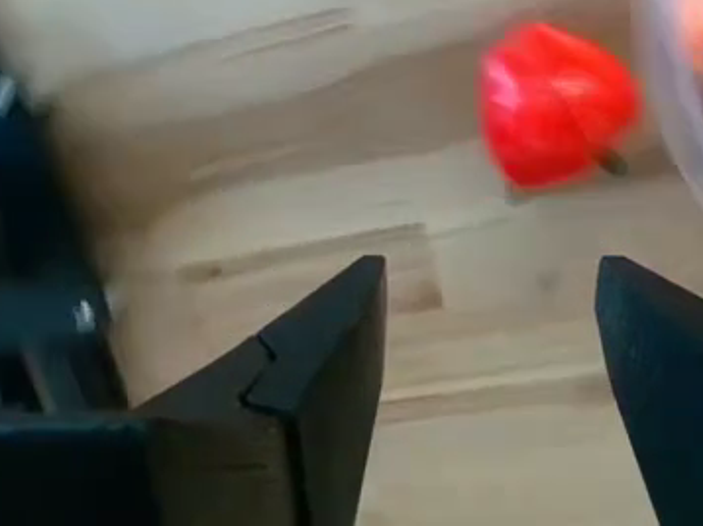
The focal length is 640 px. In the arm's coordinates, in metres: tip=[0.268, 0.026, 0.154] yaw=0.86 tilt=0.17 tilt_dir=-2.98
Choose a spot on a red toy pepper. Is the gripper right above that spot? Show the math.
Red toy pepper: pixel (562, 105)
Going straight down, the gripper lands at: (522, 152)
Error right in the image: about 0.015 m
Error up in the image: about 0.017 m
Image right, in the arm's axes = (cos(yaw), sin(yaw)) = (cos(0.86), sin(0.86)) = (0.652, 0.758)
Image up, in the arm's axes = (-sin(yaw), cos(yaw)) = (-0.758, 0.652)
Move = error right * image right + error up * image up = 0.015 * (0.652, 0.758) + 0.017 * (-0.758, 0.652) = (-0.003, 0.022) m
Goal = tip + move = (0.268, 0.026) + (-0.003, 0.022) = (0.265, 0.048) m
Distance to move = sqrt((-0.003)^2 + 0.022^2) = 0.022 m
Lined up (within 0.02 m)? 0.022 >= 0.02, so no
